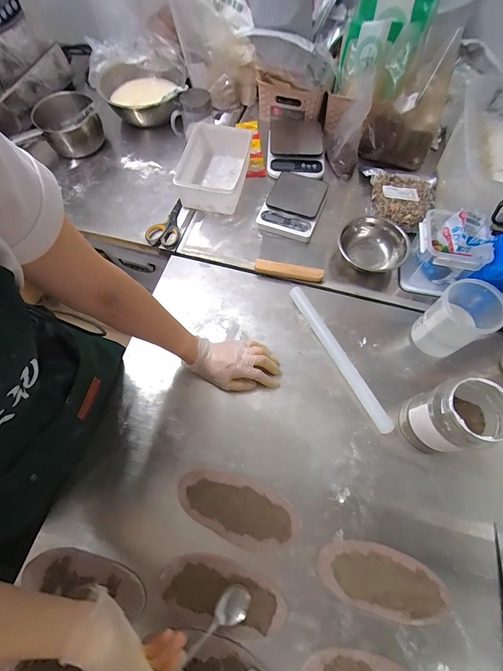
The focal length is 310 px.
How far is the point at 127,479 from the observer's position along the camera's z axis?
0.520 metres

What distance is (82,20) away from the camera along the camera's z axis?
3.063 ft

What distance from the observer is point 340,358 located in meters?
0.591

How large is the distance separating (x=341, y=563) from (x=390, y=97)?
937mm

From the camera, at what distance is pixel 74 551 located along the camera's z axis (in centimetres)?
47.4

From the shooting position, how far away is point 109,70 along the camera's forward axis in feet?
2.760

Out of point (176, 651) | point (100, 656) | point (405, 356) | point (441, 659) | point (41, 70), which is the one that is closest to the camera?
point (100, 656)

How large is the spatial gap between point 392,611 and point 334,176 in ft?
2.946

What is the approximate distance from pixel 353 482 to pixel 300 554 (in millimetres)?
139

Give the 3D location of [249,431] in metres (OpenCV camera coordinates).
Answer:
(-0.003, 0.176, 0.559)

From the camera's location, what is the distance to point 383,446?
54.2 centimetres

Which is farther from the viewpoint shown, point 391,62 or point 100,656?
point 391,62

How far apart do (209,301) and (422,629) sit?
63.4 cm

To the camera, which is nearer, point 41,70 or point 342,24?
point 342,24

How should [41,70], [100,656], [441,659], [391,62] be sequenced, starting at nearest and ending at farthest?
1. [100,656]
2. [441,659]
3. [391,62]
4. [41,70]

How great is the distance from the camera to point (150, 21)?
81.0cm

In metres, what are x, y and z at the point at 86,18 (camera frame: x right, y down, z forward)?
(-0.504, -0.970, 0.938)

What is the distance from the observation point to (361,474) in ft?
1.702

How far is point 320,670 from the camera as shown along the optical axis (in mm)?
418

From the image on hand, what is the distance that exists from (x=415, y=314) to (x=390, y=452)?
28.0 centimetres

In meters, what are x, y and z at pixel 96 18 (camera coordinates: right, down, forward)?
(-0.469, -0.960, 0.929)

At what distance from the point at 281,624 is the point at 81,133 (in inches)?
44.18
